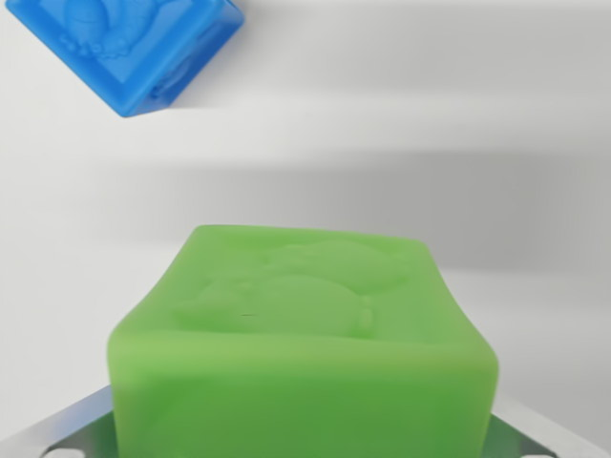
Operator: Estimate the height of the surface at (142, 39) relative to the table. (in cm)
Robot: approximately 4.7 centimetres
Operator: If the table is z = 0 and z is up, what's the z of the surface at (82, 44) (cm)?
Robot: approximately 4.9 centimetres
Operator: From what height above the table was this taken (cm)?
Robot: approximately 22.5 centimetres
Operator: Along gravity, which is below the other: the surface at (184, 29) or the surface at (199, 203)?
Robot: the surface at (199, 203)
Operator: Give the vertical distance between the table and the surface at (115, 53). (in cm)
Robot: approximately 4.8 centimetres
